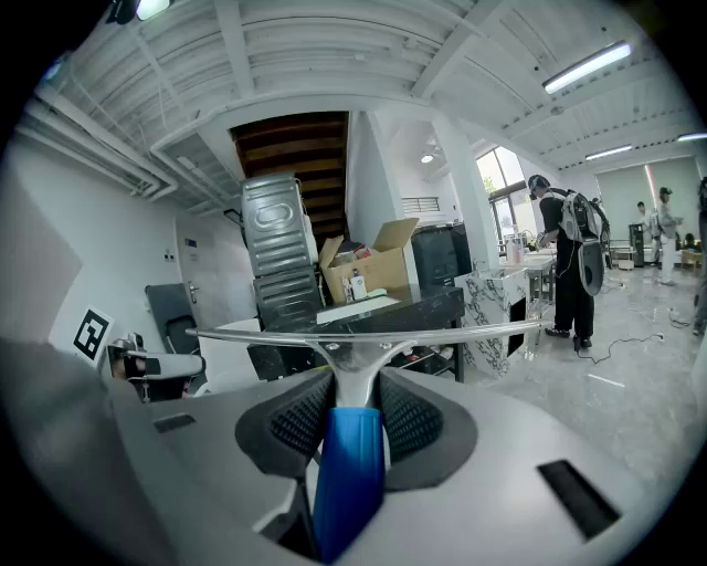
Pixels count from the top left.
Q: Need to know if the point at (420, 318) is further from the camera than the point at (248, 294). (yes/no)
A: No.
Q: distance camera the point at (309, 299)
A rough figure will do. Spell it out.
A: One hundred thirty-seven centimetres.
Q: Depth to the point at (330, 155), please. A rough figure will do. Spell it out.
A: One hundred eighty-eight centimetres.
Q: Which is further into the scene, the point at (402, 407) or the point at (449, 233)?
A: The point at (449, 233).
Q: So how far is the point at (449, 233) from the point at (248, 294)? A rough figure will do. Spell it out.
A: Three hundred seventy-three centimetres.
